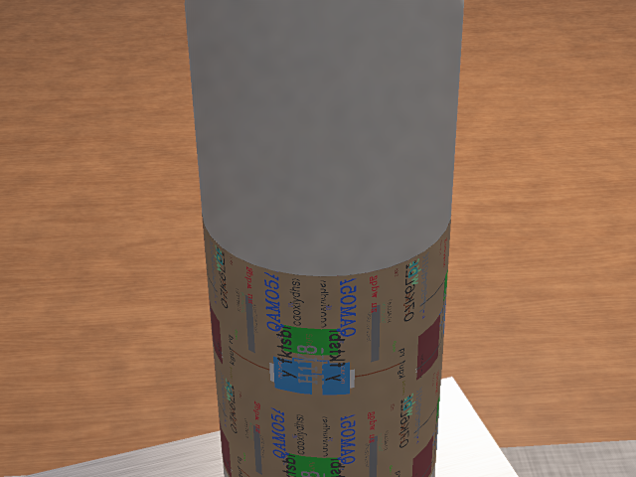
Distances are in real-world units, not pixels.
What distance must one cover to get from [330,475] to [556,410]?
1409mm

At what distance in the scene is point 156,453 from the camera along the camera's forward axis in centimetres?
50.6

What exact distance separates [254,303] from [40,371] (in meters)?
1.557

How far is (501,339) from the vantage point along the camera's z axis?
1.900 meters

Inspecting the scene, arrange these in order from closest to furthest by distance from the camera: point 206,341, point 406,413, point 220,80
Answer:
1. point 220,80
2. point 406,413
3. point 206,341

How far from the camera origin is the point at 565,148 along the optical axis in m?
2.474

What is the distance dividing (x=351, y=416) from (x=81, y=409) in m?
1.447

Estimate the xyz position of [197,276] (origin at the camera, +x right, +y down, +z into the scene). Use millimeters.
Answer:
(-227, 72, 2072)

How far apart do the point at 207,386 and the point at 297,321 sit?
4.825 ft

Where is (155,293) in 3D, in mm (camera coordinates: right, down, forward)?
(-299, 102, 2028)

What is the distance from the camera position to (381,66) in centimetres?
31.6

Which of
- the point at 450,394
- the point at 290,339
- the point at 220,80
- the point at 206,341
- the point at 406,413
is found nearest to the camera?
the point at 220,80

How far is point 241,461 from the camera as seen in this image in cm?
41.8

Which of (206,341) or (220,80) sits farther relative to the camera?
(206,341)

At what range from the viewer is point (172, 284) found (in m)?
2.051

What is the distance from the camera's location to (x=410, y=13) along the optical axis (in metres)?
0.317

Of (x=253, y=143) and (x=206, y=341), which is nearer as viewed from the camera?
(x=253, y=143)

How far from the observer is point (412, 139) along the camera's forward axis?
13.21 inches

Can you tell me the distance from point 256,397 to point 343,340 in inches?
1.77

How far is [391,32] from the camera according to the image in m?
0.314

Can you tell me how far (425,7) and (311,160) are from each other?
0.183 ft

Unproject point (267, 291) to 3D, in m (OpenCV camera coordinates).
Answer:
(-0.016, 0.017, 0.362)
